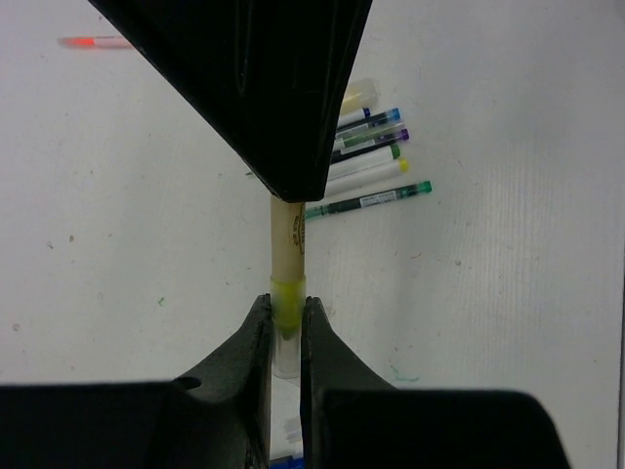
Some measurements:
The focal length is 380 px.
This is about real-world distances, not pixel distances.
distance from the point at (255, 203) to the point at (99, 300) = 18cm
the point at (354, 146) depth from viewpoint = 33cm
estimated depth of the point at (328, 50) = 8cm
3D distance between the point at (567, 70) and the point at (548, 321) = 20cm
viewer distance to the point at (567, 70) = 30cm
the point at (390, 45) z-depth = 34cm
